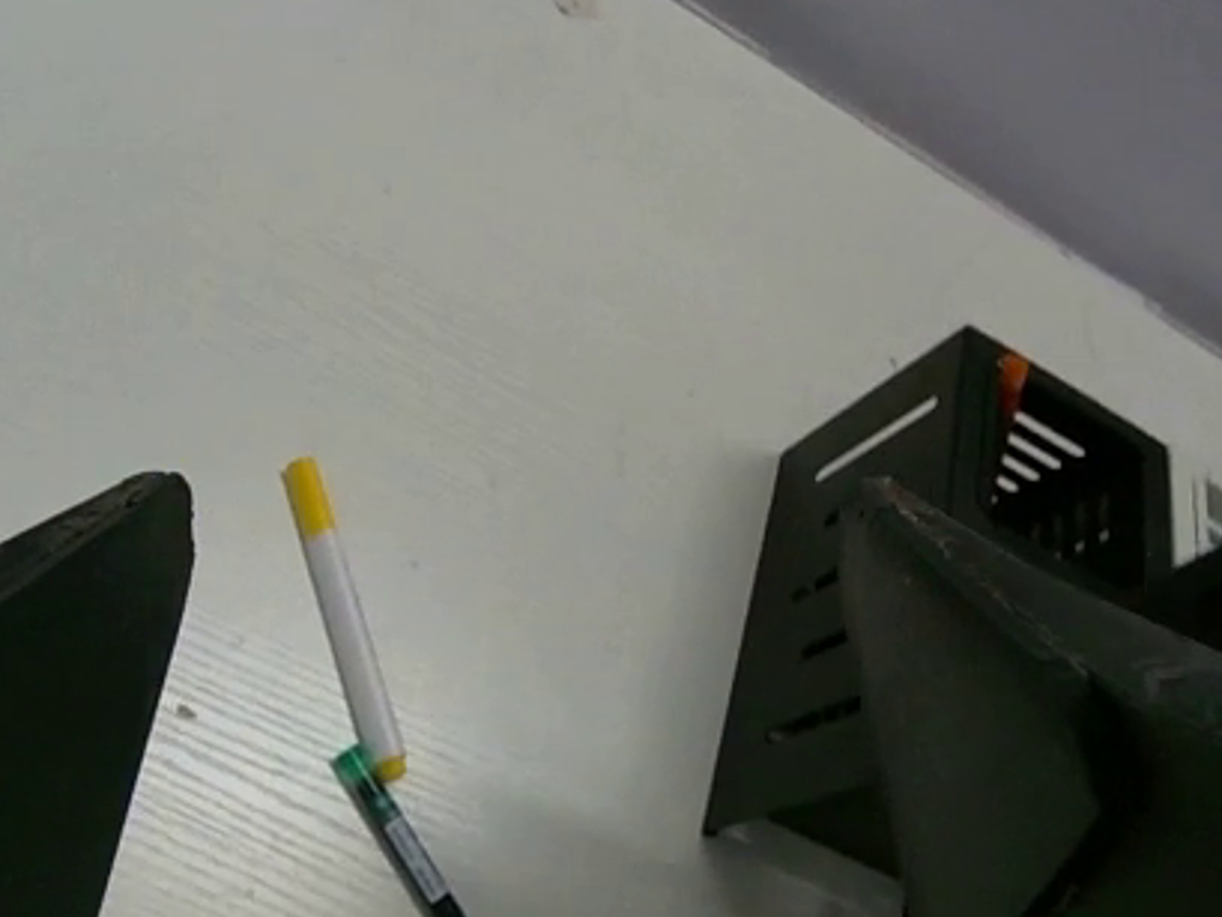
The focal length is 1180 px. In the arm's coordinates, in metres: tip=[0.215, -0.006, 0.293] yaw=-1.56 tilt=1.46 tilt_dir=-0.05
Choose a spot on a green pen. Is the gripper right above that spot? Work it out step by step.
Green pen: pixel (425, 900)
Going straight down, the gripper lands at: (109, 858)
Offset right in the image ≈ 0.104 m
Offset up in the image ≈ -0.006 m
Image right, in the arm's axes = (cos(yaw), sin(yaw)) = (cos(-1.56), sin(-1.56)) = (0.011, -1.000)
Image up, in the arm's axes = (-sin(yaw), cos(yaw)) = (1.000, 0.011)
Move = offset right × image right + offset up × image up = 0.104 × (0.011, -1.000) + (-0.006) × (1.000, 0.011) = (-0.005, -0.104) m
New position = tip + move = (0.215, -0.006) + (-0.005, -0.104) = (0.210, -0.110) m
Distance to move = √((-0.005)² + (-0.104)²) = 0.104 m
Lined up (within 0.02 m)? 0.104 ≥ 0.02, so no
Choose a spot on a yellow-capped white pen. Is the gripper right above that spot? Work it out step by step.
Yellow-capped white pen: pixel (345, 616)
Going straight down, the gripper lands at: (109, 858)
Offset right in the image ≈ 0.065 m
Offset up in the image ≈ 0.087 m
Image right, in the arm's axes = (cos(yaw), sin(yaw)) = (cos(-1.56), sin(-1.56)) = (0.011, -1.000)
Image up, in the arm's axes = (-sin(yaw), cos(yaw)) = (1.000, 0.011)
Move = offset right × image right + offset up × image up = 0.065 × (0.011, -1.000) + 0.087 × (1.000, 0.011) = (0.088, -0.064) m
New position = tip + move = (0.215, -0.006) + (0.088, -0.064) = (0.303, -0.070) m
Distance to move = √(0.088² + (-0.064)²) = 0.109 m
Lined up (within 0.02 m)? 0.109 ≥ 0.02, so no
